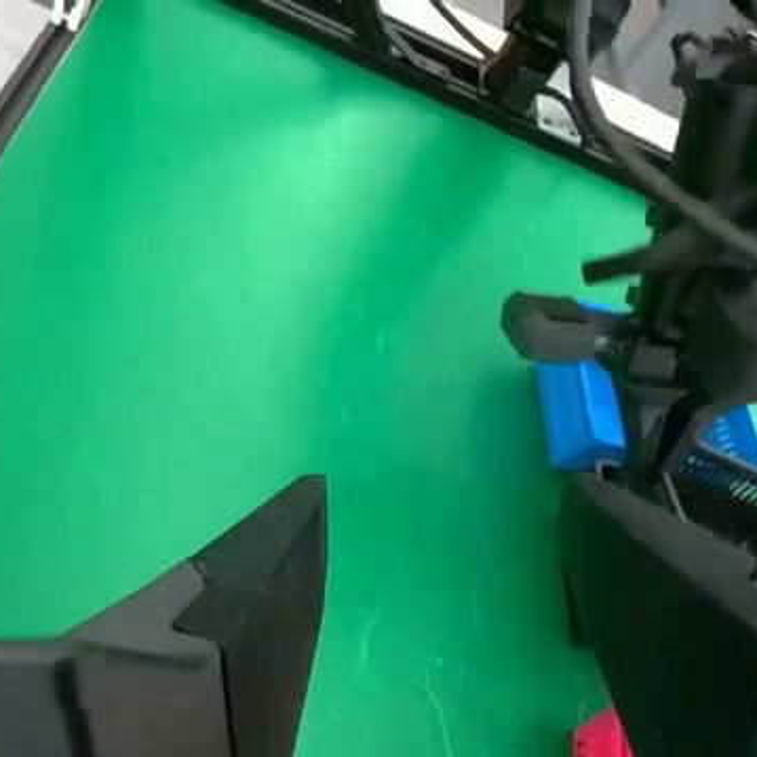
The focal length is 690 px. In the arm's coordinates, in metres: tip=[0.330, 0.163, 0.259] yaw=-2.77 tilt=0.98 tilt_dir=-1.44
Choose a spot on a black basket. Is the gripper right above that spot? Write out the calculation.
Black basket: pixel (747, 507)
Where the gripper would land: (214, 716)
Gap right in the image ≈ 0.318 m
Gap up in the image ≈ 0.131 m
Image right, in the arm's axes = (cos(yaw), sin(yaw)) = (cos(-2.77), sin(-2.77)) = (-0.932, -0.363)
Image up, in the arm's axes = (-sin(yaw), cos(yaw)) = (0.363, -0.932)
Move = gap right · image right + gap up · image up = 0.318 · (-0.932, -0.363) + 0.131 · (0.363, -0.932) = (-0.249, -0.238) m
Target = tip + move = (0.330, 0.163) + (-0.249, -0.238) = (0.081, -0.075) m
Distance to move = √((-0.249)² + (-0.238)²) = 0.344 m
Lined up (within 0.02 m)? 0.344 ≥ 0.02, so no
